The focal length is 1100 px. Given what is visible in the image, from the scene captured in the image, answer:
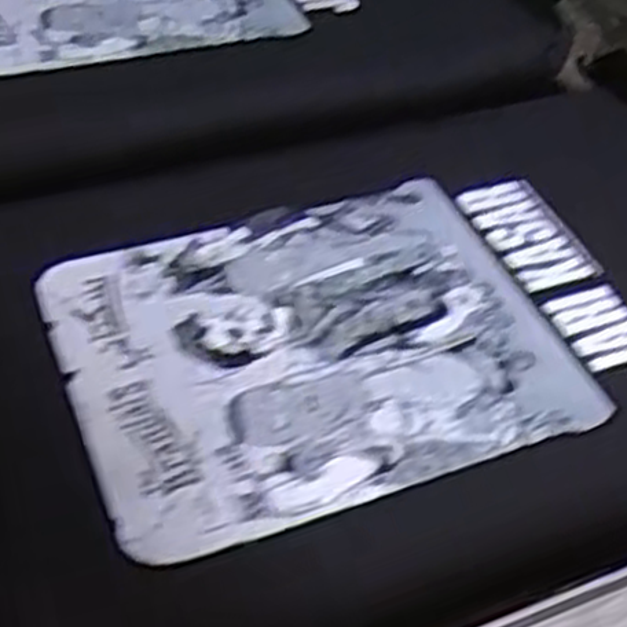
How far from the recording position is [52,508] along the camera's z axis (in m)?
2.062

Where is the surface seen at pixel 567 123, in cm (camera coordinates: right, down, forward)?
(22.6, -16.9, 96.1)

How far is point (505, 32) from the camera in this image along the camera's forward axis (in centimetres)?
100.4

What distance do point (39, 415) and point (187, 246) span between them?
4.335 feet

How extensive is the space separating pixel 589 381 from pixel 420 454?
0.131 m

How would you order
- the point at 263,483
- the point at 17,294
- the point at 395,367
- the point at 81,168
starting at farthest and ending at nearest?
the point at 17,294 > the point at 81,168 > the point at 395,367 > the point at 263,483

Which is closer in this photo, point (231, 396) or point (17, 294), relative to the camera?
point (231, 396)

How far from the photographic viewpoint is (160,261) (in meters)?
0.776

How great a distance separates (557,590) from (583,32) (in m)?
0.676

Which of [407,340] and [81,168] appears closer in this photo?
[407,340]

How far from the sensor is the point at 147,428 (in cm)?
67.9

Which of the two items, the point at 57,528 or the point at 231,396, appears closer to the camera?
the point at 231,396

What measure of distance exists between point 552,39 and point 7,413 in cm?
134.1

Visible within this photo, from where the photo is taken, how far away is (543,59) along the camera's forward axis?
1.024m

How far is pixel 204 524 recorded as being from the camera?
24.78 inches

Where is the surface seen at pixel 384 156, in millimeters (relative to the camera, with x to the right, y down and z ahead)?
(61, -136, 943)

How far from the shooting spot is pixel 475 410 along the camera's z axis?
0.707 m

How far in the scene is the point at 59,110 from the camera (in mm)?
906

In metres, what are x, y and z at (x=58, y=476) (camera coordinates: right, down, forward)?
(-0.464, 0.293, 2.053)

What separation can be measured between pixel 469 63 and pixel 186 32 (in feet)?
0.857

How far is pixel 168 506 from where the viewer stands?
0.640 meters

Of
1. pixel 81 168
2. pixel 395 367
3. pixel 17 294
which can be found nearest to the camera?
pixel 395 367

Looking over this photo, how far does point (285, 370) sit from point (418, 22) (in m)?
0.438
